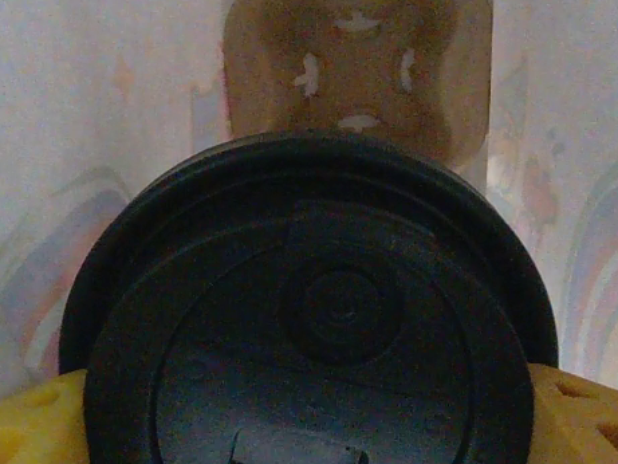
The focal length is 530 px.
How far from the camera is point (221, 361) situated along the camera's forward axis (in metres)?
0.077

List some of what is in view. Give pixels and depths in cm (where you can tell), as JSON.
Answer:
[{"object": "takeout coffee", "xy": [319, 310], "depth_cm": 7.6}, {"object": "brown cup carrier", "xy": [346, 42]}]

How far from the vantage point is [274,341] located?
0.076 metres

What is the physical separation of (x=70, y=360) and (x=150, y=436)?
2.2cm

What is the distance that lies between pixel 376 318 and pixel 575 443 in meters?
0.030

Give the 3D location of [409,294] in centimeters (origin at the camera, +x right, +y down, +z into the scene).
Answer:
(1.4, 0.9, 7.5)

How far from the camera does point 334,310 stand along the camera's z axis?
76mm

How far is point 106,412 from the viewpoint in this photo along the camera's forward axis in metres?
0.076

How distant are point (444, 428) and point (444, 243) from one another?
0.027 m

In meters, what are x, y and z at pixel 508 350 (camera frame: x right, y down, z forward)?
(0.028, 0.017, 0.076)

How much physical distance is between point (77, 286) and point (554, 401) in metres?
0.076

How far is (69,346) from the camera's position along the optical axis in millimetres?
89

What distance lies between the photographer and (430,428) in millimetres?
79

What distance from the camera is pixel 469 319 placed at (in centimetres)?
7.5

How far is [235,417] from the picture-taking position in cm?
7.9
